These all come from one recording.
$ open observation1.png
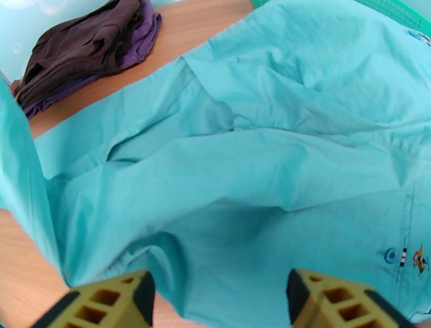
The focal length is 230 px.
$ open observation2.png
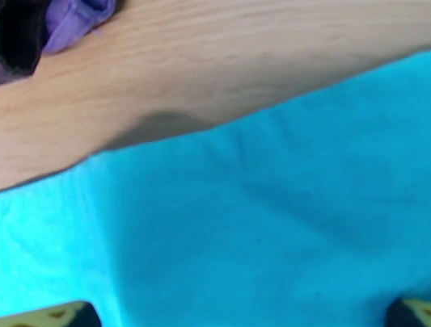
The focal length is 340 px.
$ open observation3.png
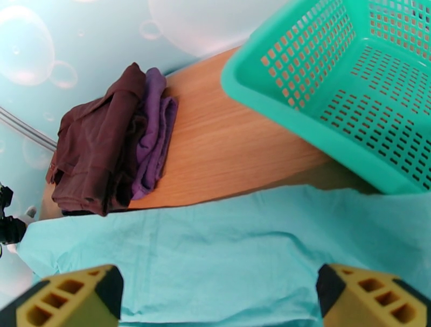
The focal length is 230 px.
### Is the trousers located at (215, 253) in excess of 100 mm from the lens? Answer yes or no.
Yes

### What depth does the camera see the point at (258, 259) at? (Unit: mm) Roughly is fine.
I'd estimate 203 mm.

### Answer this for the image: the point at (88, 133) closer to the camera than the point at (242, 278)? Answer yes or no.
No

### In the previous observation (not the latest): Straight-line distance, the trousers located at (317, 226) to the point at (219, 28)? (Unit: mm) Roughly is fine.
About 77 mm apart.

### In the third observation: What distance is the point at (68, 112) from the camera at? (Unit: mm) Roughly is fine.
It's 426 mm away.

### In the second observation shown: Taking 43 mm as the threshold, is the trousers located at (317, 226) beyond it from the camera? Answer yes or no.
Yes

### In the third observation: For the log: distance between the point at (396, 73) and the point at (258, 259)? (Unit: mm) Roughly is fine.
About 271 mm, straight-line.

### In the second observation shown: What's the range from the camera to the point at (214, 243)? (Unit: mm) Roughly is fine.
112 mm from the camera.

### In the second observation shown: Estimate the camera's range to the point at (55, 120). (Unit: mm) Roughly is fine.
Around 149 mm.

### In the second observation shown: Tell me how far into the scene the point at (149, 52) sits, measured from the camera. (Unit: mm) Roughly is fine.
The point at (149, 52) sits about 129 mm away.

